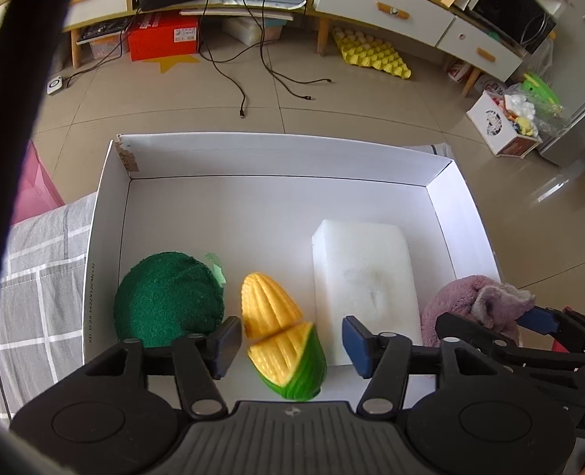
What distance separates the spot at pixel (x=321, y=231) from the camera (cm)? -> The spot at pixel (x=321, y=231) sits about 19.5 cm away.
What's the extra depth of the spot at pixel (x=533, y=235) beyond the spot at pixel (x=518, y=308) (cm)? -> by 68.4 cm
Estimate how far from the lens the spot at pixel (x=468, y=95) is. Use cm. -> Looks like 110.9 cm.
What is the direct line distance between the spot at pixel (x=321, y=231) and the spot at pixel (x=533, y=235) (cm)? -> Roughly 110.8 cm.
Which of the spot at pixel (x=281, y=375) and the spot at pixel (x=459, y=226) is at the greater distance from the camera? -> The spot at pixel (x=459, y=226), by depth.
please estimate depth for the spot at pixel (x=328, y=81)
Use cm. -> That's 83.2 cm.
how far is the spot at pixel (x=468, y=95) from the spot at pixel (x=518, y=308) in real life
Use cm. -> approx 142.0 cm
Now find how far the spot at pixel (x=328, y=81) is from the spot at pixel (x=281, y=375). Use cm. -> ~91.3 cm
